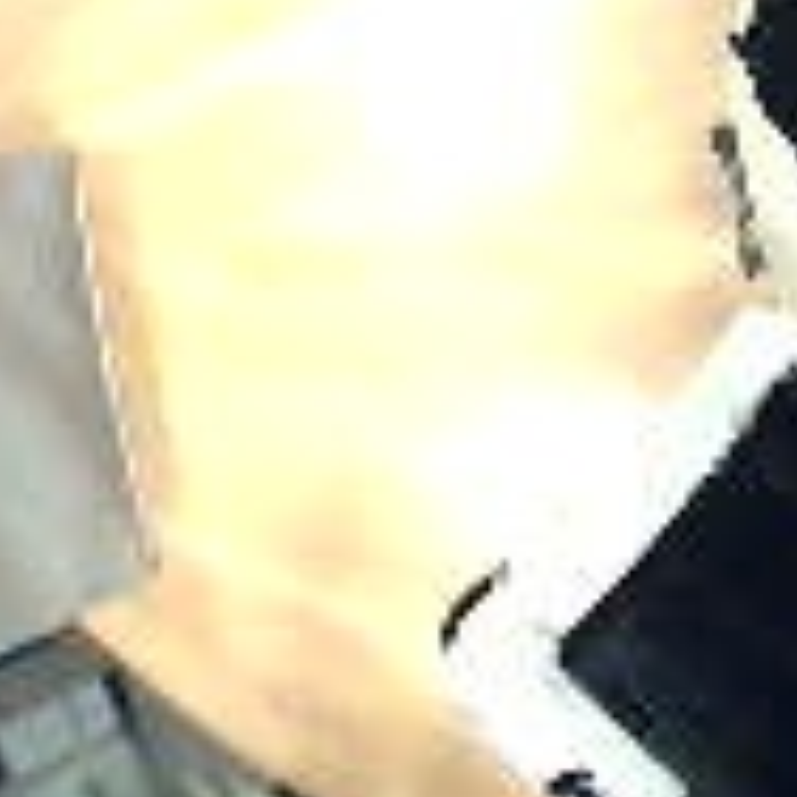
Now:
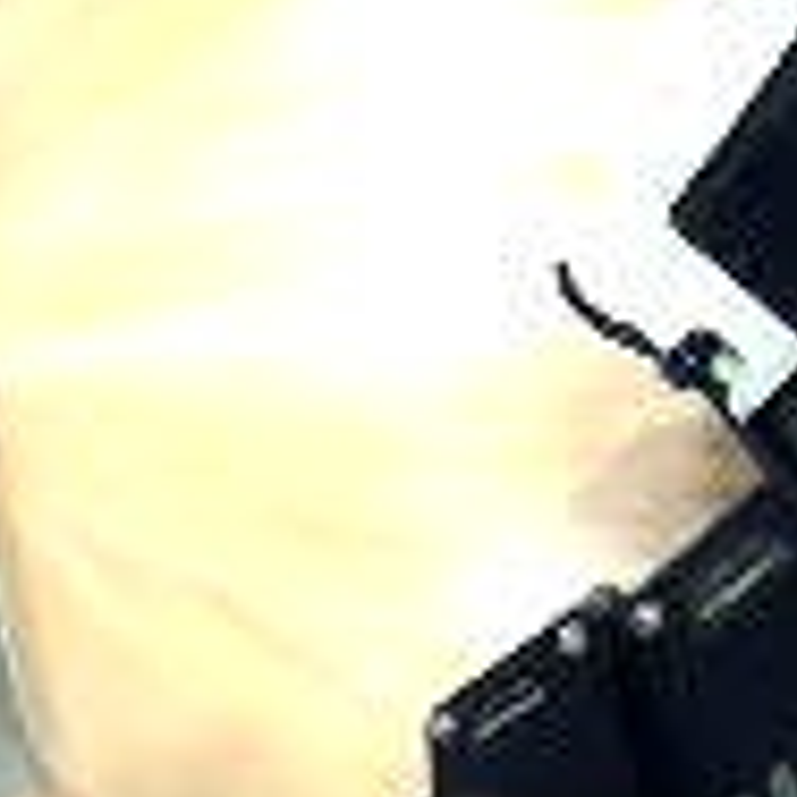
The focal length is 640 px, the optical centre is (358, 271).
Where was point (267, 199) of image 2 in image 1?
out of view
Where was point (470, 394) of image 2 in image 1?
out of view
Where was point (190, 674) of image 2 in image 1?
[367, 331]
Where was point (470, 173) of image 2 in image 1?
out of view
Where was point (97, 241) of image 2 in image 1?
out of view
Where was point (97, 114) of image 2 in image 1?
out of view
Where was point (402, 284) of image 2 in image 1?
out of view
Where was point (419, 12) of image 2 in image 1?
out of view
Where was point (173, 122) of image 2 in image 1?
out of view
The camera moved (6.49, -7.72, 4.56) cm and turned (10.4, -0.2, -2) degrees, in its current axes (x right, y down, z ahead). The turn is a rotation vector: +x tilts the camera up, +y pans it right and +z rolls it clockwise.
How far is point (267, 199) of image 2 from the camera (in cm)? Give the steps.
In image 1: out of view, so can't triangulate
Estimated depth: about 17.1 cm
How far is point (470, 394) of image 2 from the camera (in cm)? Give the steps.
In image 1: out of view, so can't triangulate
Estimated depth: about 13.0 cm
